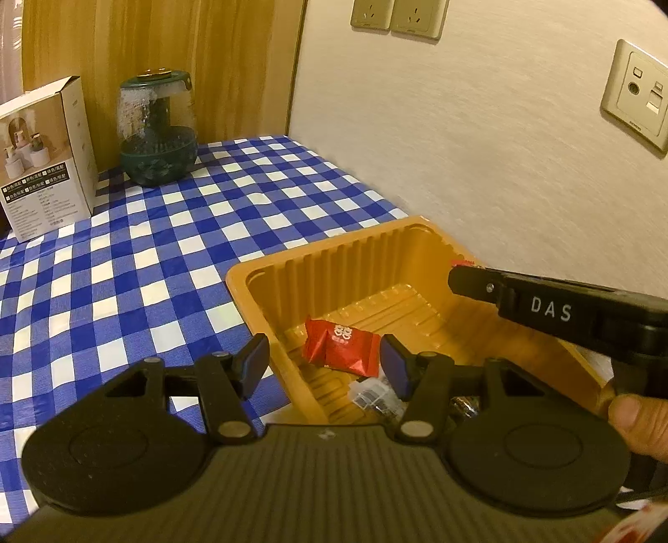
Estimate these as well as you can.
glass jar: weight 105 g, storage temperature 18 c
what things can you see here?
there's a checkered tablecloth, an orange bin with a red packet and other small wrapped items in it, a white printed box, a glass jar, some wall sockets, a black gripper and part of someone's hand.
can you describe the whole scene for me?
a black gripper is held over a table with a blue and white checkered cloth, next to a pale wall with sockets on it. in front of it is an orange bin with a few small wrapped items inside, including a red one. a printed box and a dark greenish glass jar stand further back by a wooden panel.
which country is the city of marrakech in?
morocco
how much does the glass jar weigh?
the glass jar weighs 105 g.
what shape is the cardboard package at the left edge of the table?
a rectangular box
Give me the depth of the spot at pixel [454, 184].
0.364 m
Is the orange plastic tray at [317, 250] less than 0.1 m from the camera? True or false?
false
